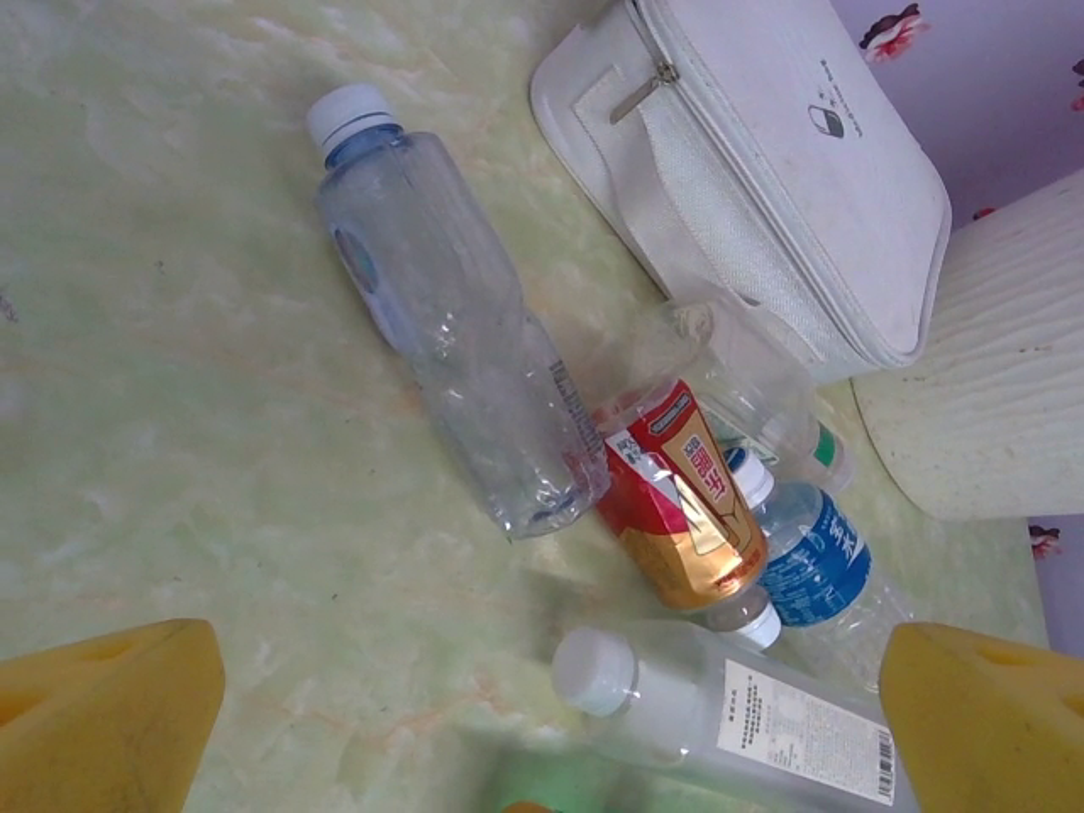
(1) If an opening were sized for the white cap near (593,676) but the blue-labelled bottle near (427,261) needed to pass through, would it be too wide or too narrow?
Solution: too narrow
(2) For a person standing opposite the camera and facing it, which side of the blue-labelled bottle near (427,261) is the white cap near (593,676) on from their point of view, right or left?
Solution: left
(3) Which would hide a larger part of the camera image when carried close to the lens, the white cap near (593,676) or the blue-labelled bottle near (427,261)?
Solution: the blue-labelled bottle
